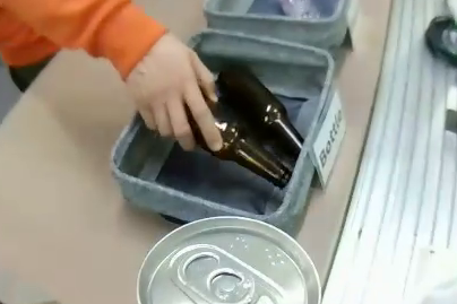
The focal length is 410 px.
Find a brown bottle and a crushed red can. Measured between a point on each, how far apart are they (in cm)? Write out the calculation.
Brown bottle: at (244, 94), depth ~ 54.9 cm
Crushed red can: at (230, 289), depth ~ 11.2 cm
Gap in the image plane ~ 18.2 cm
Depth gap = 54.9 - 11.2 = 43.7 cm
Total distance = sqrt(gap in the image plane**2 + depth gap**2) = sqrt(18.2**2 + 43.7**2) = 47.3 cm
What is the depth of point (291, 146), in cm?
51.8
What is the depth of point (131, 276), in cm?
50.0
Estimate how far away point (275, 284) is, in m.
0.11
